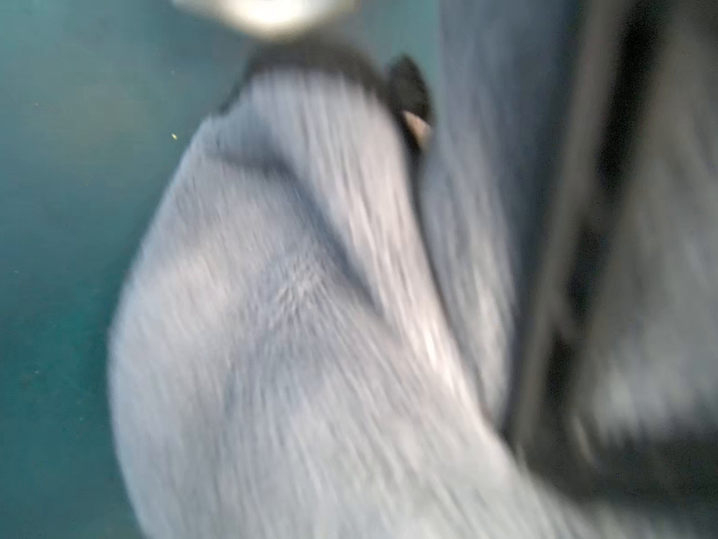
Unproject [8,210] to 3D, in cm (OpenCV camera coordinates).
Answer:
(-10.8, -1.7, 8.8)

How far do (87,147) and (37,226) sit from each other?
28 millimetres

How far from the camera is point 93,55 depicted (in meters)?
0.10

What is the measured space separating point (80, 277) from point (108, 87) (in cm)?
6.1

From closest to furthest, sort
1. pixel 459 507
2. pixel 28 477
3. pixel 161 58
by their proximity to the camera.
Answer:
pixel 459 507 → pixel 28 477 → pixel 161 58

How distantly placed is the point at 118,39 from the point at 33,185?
2.15 inches

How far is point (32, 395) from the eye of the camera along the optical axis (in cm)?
8.4

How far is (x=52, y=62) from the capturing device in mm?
95

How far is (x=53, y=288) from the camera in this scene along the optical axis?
0.09m

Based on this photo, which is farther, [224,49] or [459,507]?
[224,49]

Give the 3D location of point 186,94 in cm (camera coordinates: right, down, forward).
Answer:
(-6.2, -5.9, 10.6)

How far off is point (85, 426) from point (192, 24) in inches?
5.22

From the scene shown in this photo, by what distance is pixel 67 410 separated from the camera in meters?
0.09

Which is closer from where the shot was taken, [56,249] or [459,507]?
[459,507]

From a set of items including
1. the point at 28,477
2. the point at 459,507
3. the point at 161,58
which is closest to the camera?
the point at 459,507

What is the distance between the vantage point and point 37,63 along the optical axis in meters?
0.09

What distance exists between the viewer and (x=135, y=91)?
0.332 feet

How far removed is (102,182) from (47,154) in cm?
1.7

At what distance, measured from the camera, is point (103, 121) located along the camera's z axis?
9.8 cm

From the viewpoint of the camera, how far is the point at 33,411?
8.4cm

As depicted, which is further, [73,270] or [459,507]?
[73,270]

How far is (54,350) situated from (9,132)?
6.5 cm

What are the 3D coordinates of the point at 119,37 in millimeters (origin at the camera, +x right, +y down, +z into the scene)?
(-83, -75, 102)
